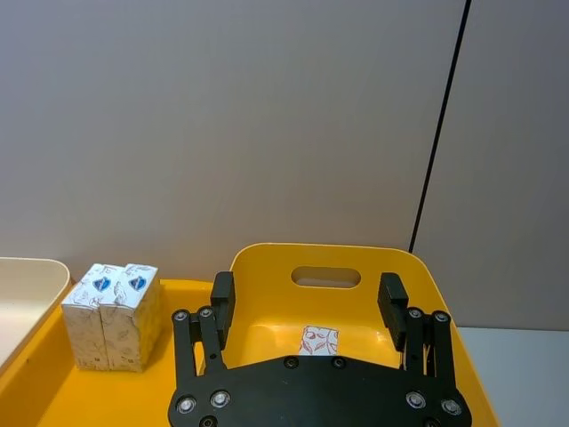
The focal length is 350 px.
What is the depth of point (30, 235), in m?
0.404
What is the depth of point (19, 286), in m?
0.433
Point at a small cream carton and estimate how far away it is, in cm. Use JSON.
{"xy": [131, 309], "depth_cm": 32.5}
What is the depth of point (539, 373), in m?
0.389
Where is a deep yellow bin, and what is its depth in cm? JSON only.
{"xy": [44, 391], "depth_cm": 33.5}
